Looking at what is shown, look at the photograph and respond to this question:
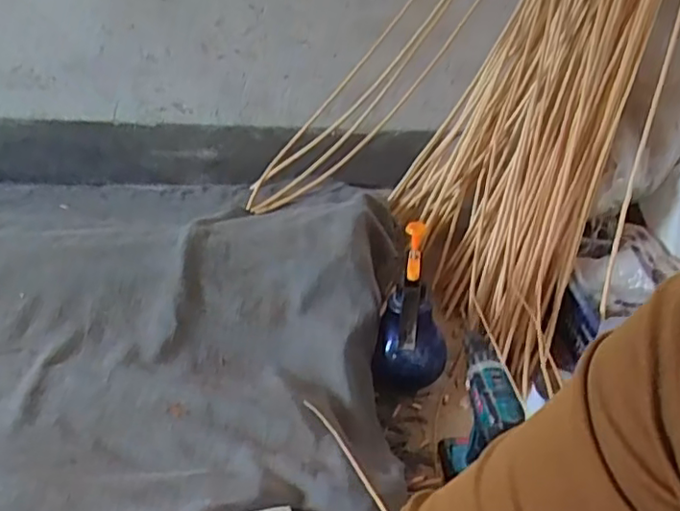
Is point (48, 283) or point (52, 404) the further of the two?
point (48, 283)

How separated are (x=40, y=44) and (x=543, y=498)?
4.250 ft

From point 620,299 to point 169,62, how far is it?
983 millimetres

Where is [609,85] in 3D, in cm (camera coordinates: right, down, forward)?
(49.2, -31.1, 114.9)

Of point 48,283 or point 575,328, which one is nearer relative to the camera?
point 48,283

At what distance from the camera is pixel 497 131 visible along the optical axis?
123.6cm

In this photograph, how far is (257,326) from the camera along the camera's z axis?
3.296 feet

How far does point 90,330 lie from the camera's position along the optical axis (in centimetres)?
96.8

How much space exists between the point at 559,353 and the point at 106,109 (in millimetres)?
1022

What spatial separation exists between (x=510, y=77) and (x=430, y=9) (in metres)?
0.213

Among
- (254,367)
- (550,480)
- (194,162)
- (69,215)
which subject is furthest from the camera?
(194,162)

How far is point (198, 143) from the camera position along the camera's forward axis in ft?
4.479

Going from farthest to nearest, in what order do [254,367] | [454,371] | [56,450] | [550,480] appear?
1. [454,371]
2. [254,367]
3. [56,450]
4. [550,480]

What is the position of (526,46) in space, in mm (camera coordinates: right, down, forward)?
(348, -389, 1172)

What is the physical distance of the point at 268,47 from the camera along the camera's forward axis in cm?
122.1

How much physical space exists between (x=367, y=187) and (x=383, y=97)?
26.3cm

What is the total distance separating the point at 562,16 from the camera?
3.708 feet

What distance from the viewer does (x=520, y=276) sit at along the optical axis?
3.982ft

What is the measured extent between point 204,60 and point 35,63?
1.074 feet

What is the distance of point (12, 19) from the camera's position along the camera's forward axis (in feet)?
4.025

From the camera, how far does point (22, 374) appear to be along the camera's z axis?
889 mm

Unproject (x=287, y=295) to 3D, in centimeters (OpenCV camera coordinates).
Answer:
(-8.4, 6.4, 100.8)
